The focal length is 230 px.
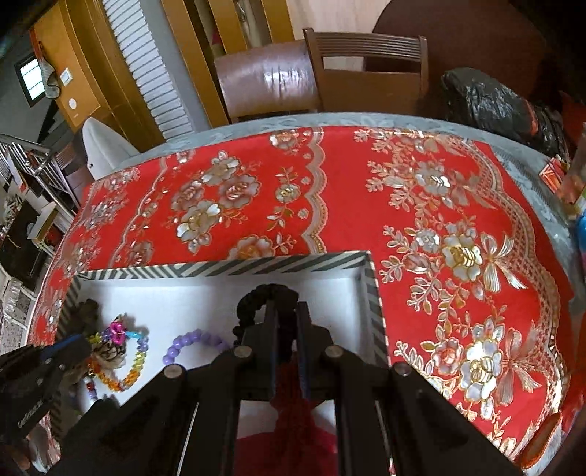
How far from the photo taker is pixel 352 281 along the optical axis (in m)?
0.163

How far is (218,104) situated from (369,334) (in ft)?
3.157

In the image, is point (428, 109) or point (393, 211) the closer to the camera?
point (393, 211)

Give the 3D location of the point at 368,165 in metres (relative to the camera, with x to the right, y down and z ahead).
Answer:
(0.103, -0.102, 0.240)

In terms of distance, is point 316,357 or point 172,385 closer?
point 172,385

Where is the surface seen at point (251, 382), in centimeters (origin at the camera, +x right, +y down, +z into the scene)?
(-1.1, 4.5, 6.8)

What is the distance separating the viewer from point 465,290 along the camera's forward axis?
0.140m

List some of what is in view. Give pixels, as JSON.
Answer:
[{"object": "black scrunchie", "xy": [264, 297]}]

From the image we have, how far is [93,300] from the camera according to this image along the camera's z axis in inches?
7.78

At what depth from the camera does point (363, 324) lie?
144 millimetres

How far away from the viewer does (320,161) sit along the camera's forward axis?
0.259 meters

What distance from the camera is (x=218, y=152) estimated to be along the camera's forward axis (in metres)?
0.314

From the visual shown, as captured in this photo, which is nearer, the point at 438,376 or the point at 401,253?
the point at 438,376

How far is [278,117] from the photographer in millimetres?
367

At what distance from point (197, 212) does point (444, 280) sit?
265 millimetres

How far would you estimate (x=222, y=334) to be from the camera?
0.160m

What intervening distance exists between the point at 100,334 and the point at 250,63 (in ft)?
2.718

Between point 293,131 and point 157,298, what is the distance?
28.2cm
